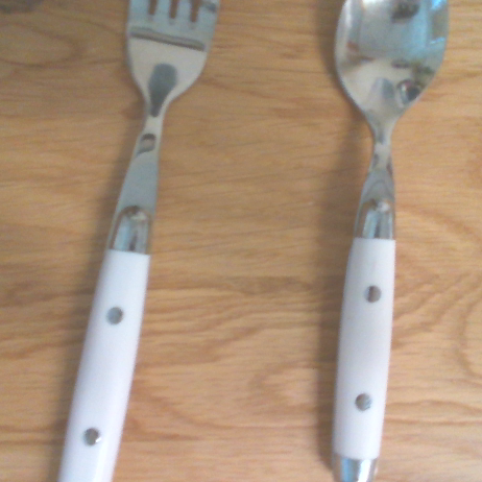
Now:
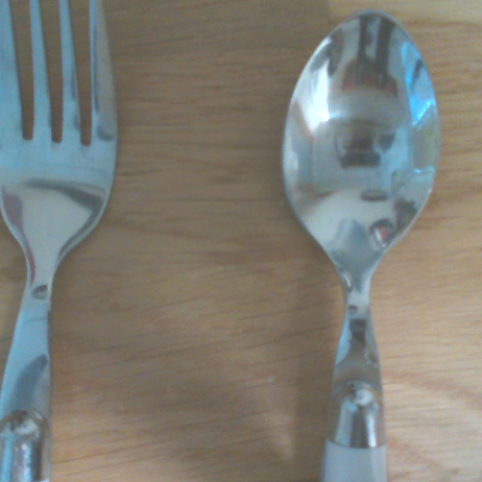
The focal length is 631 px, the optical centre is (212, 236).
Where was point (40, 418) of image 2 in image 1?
[148, 213]
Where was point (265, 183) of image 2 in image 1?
[317, 60]
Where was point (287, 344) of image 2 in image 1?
[324, 179]
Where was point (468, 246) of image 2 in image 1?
[459, 116]
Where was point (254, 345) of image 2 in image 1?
[300, 178]
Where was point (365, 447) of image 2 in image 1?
[383, 238]
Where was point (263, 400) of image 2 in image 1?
[304, 217]
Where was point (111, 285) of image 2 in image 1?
[199, 127]
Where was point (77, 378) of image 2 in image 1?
[172, 193]
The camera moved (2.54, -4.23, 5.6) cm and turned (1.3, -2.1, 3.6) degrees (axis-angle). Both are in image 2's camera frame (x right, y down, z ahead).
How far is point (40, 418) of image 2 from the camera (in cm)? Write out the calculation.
Match in image 1: (148, 213)
Lens distortion: small
With the camera's turn undone = (148, 213) rotated by (-1.3, 2.1, -3.6) degrees = (170, 231)
Parallax in y = 231 - 418 = -187 px
Pixels from centre = 231 - 236 = -5 px
Depth = (focal length · move down - pixels from centre · move ahead) / parallax = (631 · (-4.23) - (-5) · 5.6) / (-187) = (-2669.13 - (-28)) / (-187) = -2641.13 / (-187) = 14.1 cm
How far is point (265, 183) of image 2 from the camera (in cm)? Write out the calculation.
Match in image 1: (317, 60)
Lens distortion: small
With the camera's turn undone = (317, 60) rotated by (-1.3, 2.1, -3.6) degrees = (329, 67)
Parallax in y = 67 - 183 = -116 px
Pixels from centre = 67 - 236 = -169 px
Depth = (focal length · move down - pixels from centre · move ahead) / parallax = (631 · (-4.23) - (-169) · 5.6) / (-116) = (-2669.13 - (-946.4)) / (-116) = -1722.73 / (-116) = 14.9 cm
